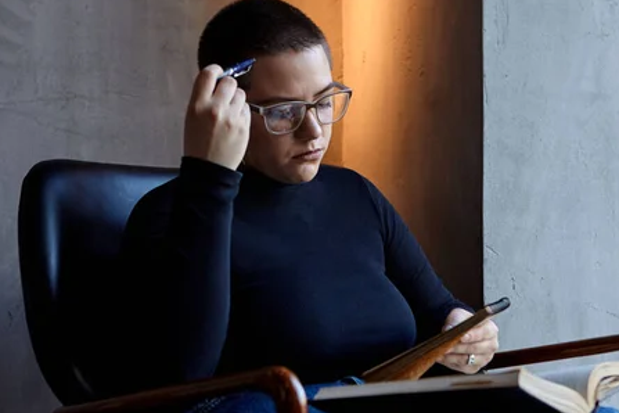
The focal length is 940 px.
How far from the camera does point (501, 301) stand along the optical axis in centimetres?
119

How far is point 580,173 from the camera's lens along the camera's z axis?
1856mm

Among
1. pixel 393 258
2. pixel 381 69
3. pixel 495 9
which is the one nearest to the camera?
pixel 393 258

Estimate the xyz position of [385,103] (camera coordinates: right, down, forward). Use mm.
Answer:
(174, -236, 2141)

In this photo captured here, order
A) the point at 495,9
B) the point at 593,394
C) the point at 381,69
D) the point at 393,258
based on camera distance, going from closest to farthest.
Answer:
the point at 593,394 < the point at 393,258 < the point at 495,9 < the point at 381,69

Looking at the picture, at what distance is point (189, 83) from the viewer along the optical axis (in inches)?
81.0

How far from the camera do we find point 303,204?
1405mm

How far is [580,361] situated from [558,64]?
1.98 feet

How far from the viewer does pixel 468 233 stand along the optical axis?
180cm

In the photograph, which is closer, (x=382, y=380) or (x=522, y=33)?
(x=382, y=380)

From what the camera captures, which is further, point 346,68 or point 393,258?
point 346,68

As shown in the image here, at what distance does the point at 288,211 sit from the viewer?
1.38m

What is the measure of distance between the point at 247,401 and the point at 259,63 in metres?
0.49

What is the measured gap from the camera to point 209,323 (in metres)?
1.14

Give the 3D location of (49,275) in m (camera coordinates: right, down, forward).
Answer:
(-0.35, 0.09, 1.29)

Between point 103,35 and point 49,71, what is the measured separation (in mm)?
140

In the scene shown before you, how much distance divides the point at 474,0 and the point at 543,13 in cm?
15

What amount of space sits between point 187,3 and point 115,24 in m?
0.17

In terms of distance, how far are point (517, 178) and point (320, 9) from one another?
0.73 m

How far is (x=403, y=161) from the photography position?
2.06m

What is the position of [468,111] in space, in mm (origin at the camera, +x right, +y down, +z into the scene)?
(309, -184, 1817)

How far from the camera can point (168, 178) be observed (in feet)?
5.15

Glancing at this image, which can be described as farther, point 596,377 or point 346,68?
point 346,68
